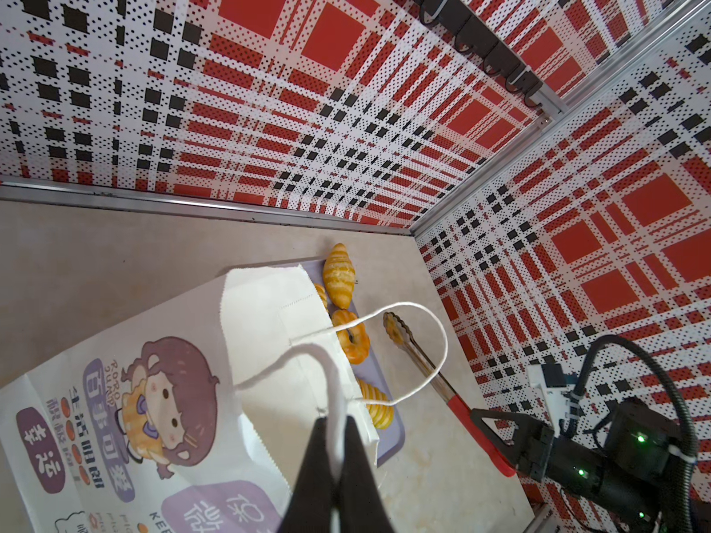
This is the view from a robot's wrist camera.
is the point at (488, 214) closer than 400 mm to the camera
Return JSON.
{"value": false}

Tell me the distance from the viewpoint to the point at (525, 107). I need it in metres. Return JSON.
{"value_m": 0.682}

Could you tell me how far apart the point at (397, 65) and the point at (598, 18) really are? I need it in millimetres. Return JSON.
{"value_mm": 362}

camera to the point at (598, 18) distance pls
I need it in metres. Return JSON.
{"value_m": 0.541}

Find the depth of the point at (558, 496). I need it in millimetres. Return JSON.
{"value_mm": 744}

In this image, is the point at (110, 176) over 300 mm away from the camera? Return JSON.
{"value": true}

